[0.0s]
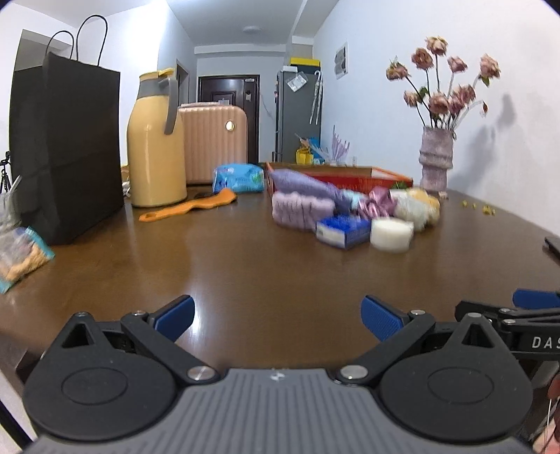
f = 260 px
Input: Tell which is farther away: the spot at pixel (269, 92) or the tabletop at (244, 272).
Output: the spot at pixel (269, 92)
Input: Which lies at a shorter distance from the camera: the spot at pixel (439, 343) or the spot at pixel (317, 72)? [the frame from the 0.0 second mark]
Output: the spot at pixel (439, 343)
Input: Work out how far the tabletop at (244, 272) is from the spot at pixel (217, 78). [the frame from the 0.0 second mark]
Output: 5.09 meters
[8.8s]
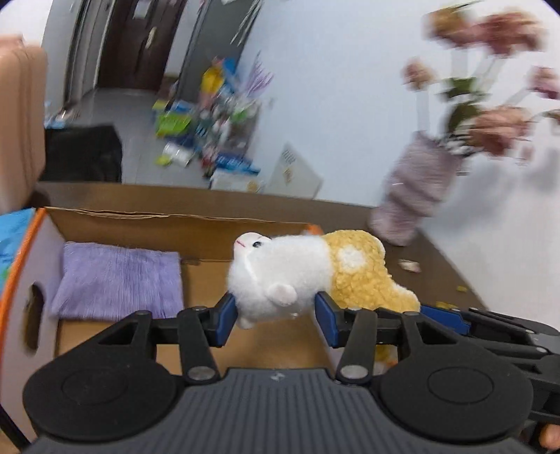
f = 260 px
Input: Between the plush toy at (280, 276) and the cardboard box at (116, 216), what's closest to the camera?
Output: the plush toy
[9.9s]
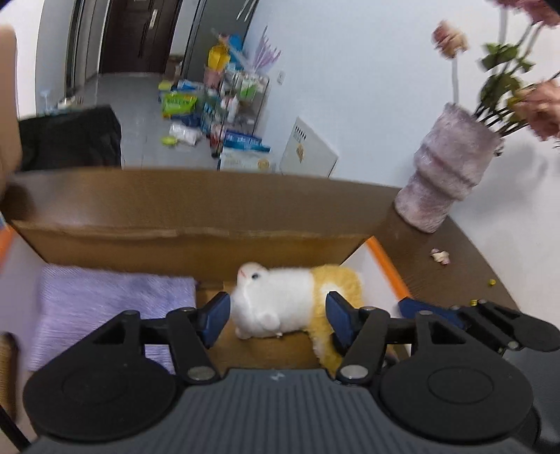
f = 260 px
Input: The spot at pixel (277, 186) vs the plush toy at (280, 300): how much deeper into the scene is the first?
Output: 0.20 meters
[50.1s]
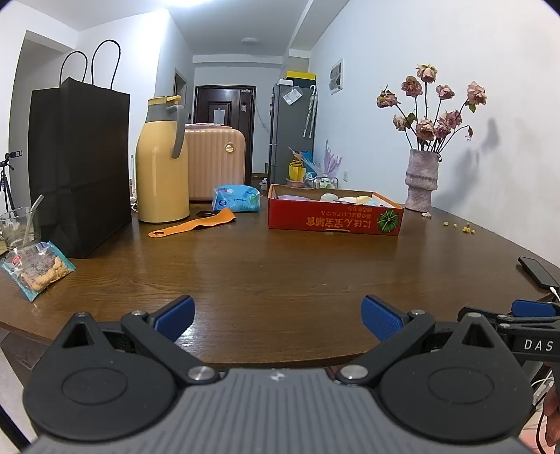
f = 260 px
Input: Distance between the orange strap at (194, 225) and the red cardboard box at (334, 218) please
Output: 0.32 meters
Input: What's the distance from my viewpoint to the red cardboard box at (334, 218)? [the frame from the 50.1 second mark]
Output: 0.59 meters
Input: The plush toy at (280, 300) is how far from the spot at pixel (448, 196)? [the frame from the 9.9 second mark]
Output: 0.39 meters
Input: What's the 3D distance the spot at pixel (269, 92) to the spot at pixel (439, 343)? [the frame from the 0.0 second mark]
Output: 5.14 meters
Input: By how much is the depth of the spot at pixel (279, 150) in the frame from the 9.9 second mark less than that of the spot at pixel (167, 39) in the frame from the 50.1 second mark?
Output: 0.92 meters
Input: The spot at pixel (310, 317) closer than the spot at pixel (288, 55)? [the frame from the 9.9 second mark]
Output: yes
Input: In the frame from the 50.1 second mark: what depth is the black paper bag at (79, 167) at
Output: 0.35 meters
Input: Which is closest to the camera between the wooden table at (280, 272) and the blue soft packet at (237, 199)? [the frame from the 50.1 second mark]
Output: the wooden table
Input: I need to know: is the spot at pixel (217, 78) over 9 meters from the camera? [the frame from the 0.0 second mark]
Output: no
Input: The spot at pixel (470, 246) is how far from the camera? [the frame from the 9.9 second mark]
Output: 0.50 meters
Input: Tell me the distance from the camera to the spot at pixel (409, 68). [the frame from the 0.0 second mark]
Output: 1.16 meters
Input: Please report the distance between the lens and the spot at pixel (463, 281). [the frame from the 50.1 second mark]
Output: 0.38 meters
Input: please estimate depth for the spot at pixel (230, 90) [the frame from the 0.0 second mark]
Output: 4.36 meters
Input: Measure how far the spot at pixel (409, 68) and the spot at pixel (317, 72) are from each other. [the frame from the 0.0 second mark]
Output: 2.09 meters
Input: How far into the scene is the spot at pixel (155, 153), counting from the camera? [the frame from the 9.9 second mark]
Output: 1.72 meters
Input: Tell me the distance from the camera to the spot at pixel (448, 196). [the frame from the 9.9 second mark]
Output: 0.40 meters
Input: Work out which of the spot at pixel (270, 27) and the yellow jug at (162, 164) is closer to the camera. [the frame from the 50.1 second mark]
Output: the yellow jug at (162, 164)
